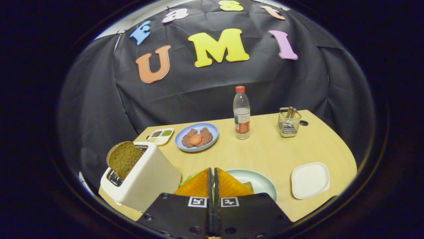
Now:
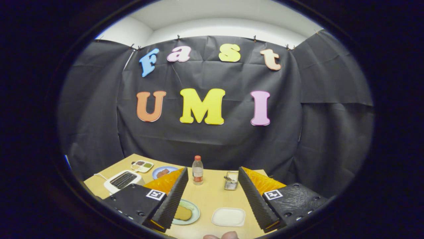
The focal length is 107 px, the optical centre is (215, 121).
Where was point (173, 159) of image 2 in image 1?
[196, 116]
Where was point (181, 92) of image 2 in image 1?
[189, 38]
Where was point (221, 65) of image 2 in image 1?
[226, 13]
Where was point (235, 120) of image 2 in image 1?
[262, 54]
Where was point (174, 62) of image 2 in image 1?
[172, 21]
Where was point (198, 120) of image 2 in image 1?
[219, 60]
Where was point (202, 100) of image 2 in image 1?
[217, 40]
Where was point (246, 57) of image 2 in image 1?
[249, 9]
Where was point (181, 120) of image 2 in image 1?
[197, 64]
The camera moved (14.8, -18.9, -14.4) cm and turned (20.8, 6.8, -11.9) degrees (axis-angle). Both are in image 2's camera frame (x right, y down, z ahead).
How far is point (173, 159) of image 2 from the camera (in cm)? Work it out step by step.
In image 1: (196, 116)
Lens distortion: too large to triangulate
Depth ≈ 85.0 cm
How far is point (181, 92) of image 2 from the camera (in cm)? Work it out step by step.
In image 1: (189, 38)
Lens distortion: too large to triangulate
Depth ≈ 81.6 cm
